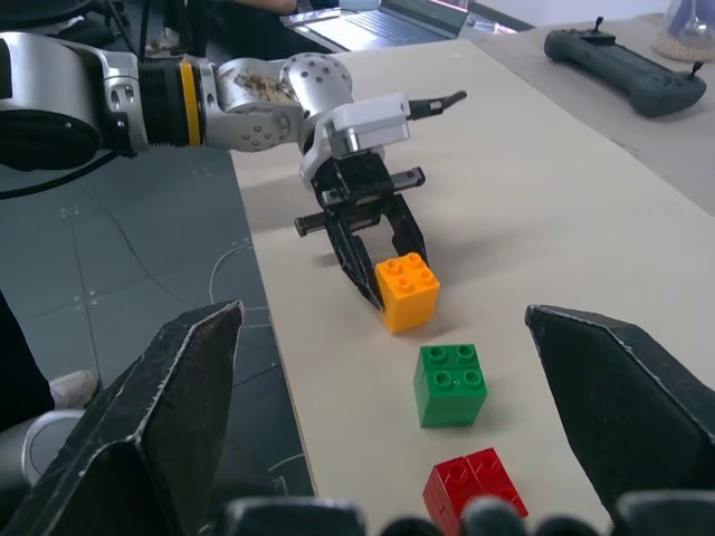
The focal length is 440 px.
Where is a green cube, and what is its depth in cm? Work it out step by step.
Position in the image: (450, 385)
Opposite edges: (448, 345), (451, 425)
Size in the image = √((451 − 448)² + (425 − 345)²) = 80 px
Real size ≈ 4.5 cm
Distance = focal length × real size / size in the image = 440 × 4.5 / 80 = 24.8 cm
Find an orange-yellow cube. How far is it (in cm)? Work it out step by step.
Position in the image: (408, 284)
Opposite edges: (400, 258), (418, 325)
Size in the image = √((418 − 400)² + (325 − 258)²) = 69 px
Real size ≈ 4.6 cm
Distance = focal length × real size / size in the image = 440 × 4.6 / 69 = 29.3 cm
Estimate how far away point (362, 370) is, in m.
0.274
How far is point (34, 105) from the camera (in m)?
0.248
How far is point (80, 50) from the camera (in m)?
0.277
